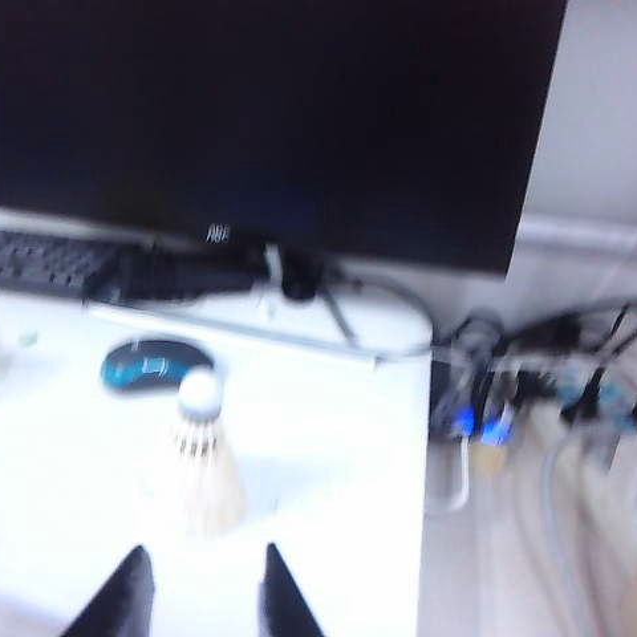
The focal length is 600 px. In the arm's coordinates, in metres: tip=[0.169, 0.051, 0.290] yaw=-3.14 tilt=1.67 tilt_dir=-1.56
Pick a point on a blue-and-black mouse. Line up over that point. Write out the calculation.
Blue-and-black mouse: at (137, 365)
Going straight down, the gripper lands: below the image
Offset right in the image ≈ -0.101 m
Offset up in the image ≈ 0.359 m
Image right, in the arm's axes = (cos(yaw), sin(yaw)) = (cos(-3.14), sin(-3.14)) = (-1.000, -0.002)
Image up, in the arm's axes = (-sin(yaw), cos(yaw)) = (0.002, -1.000)
Move = offset right × image right + offset up × image up = -0.101 × (-1.000, -0.002) + 0.359 × (0.002, -1.000) = (0.102, -0.359) m
New position = tip + move = (0.169, 0.051) + (0.102, -0.359) = (0.271, -0.308) m
Length of the move = √(0.102² + (-0.359)²) = 0.373 m
Lined up before the move (within 0.02 m)? 0.373 ≥ 0.02, so no
